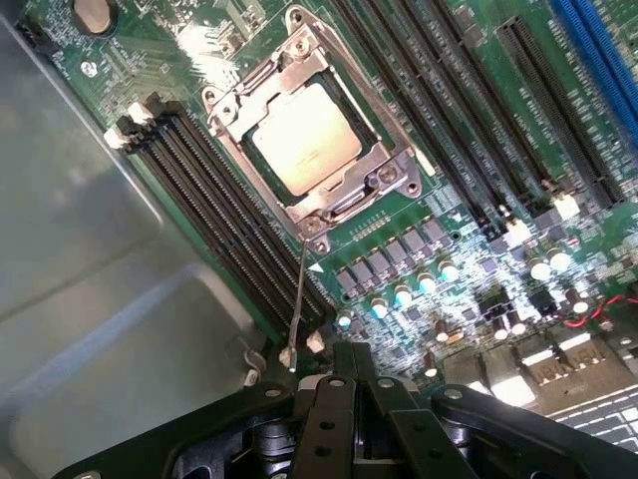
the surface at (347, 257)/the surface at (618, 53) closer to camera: the surface at (618, 53)
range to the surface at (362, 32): 7 in
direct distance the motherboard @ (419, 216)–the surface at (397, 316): 2 in
